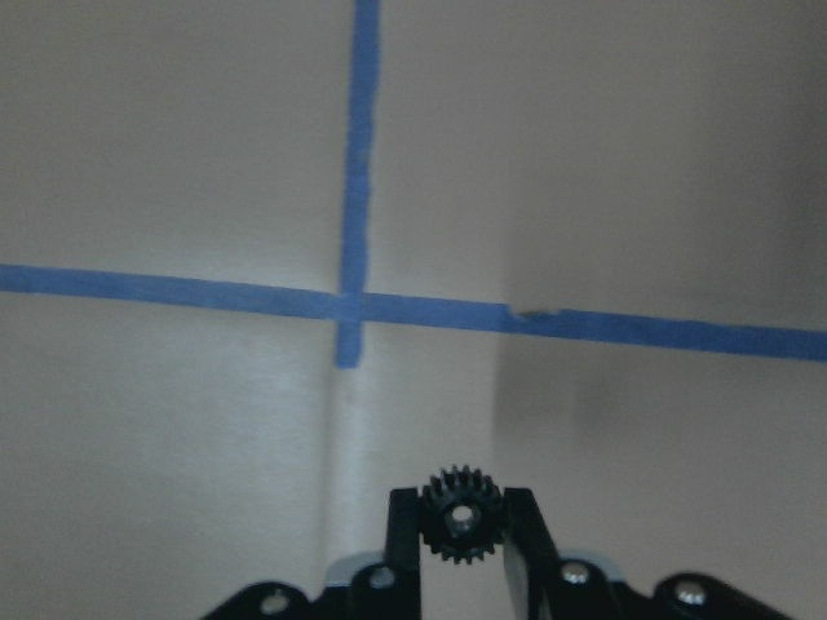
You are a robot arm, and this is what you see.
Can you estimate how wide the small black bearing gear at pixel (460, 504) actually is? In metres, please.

0.021 m

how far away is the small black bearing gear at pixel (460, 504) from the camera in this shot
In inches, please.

5.8 in

